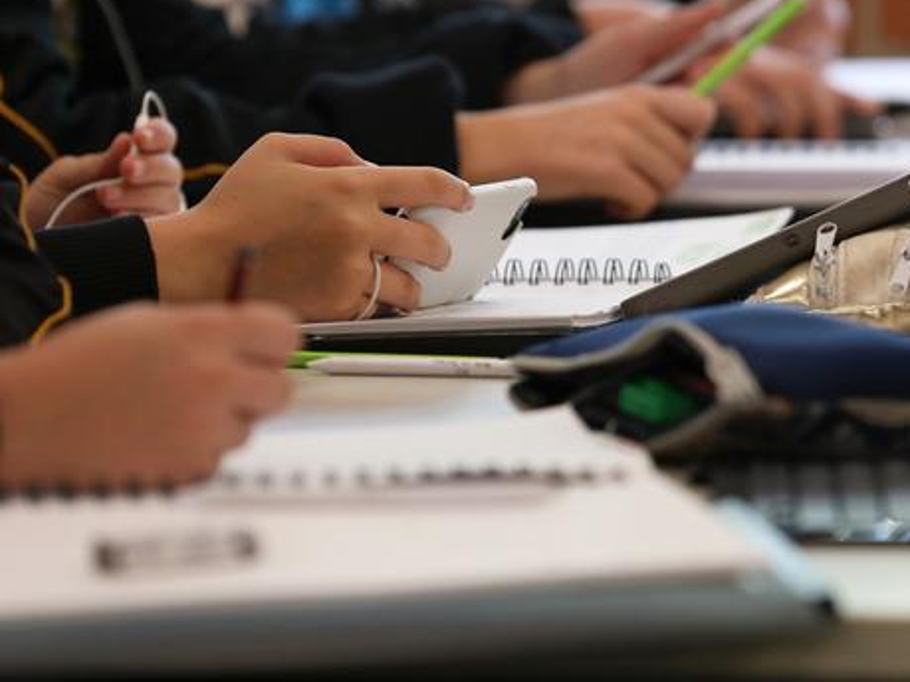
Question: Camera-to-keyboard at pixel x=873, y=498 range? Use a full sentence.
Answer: The keyboard at pixel x=873, y=498 sits 137 centimeters from the camera.

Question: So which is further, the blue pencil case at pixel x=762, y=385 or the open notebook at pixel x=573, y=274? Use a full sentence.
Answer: Of the blue pencil case at pixel x=762, y=385 and the open notebook at pixel x=573, y=274, the more remote from the camera is the open notebook.

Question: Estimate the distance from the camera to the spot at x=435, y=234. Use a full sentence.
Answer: The range from the camera to the spot at x=435, y=234 is 166 centimeters.

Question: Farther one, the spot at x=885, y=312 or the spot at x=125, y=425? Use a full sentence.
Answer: Given the spot at x=885, y=312 and the spot at x=125, y=425, the farther one from the lens is the spot at x=885, y=312.

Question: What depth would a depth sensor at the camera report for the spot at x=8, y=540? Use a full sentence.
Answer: The distance between the camera and the spot at x=8, y=540 comes out to 125 centimeters.

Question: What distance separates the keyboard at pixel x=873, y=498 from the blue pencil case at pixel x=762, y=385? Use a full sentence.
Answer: Between the keyboard at pixel x=873, y=498 and the blue pencil case at pixel x=762, y=385, the distance is 6 centimeters.

